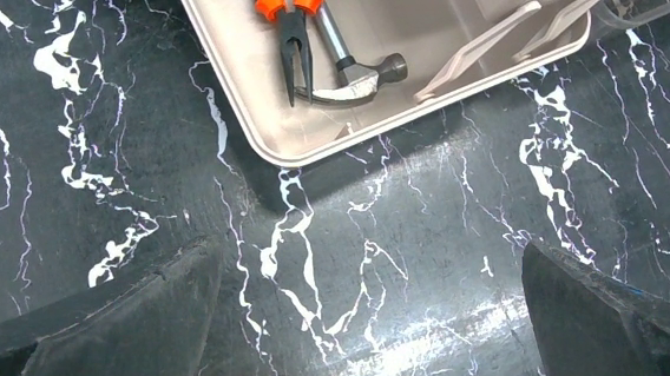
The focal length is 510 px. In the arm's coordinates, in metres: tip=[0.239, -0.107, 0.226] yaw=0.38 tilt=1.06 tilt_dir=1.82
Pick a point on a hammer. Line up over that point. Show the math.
Hammer: at (360, 78)
Going straight down, the gripper lands at: (303, 263)
Offset right in the image ≈ 0.034 m
Offset up in the image ≈ 0.129 m
Image right, in the arm's axes = (cos(yaw), sin(yaw)) = (cos(0.38), sin(0.38)) = (0.929, 0.371)
Image up, in the arm's axes = (-sin(yaw), cos(yaw)) = (-0.371, 0.929)
Move = offset right * image right + offset up * image up = 0.034 * (0.929, 0.371) + 0.129 * (-0.371, 0.929) = (-0.016, 0.132) m
New position = tip + move = (0.239, -0.107) + (-0.016, 0.132) = (0.223, 0.025) m
Length of the move = sqrt((-0.016)^2 + 0.132^2) = 0.133 m
Lined up before moving (within 0.02 m)? 0.133 >= 0.02, so no
